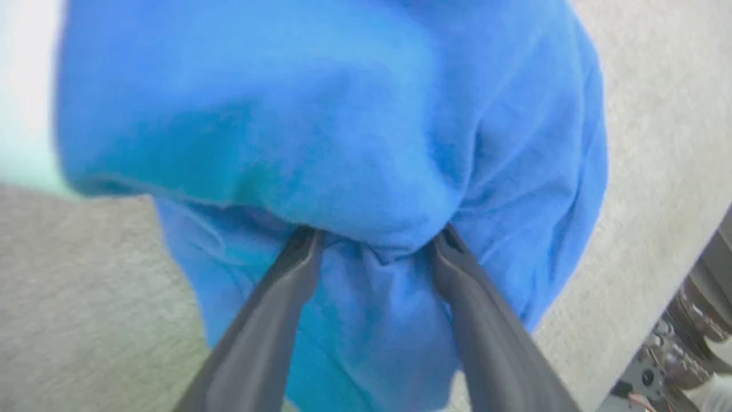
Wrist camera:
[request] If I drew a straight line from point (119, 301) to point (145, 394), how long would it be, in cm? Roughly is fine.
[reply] 3 cm
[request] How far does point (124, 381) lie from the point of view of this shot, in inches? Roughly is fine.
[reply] 4 in
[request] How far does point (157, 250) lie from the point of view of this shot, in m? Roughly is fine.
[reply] 0.10 m
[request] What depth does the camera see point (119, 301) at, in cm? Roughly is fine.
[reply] 9 cm
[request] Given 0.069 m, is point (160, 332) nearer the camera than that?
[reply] No
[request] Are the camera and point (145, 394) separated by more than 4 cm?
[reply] Yes
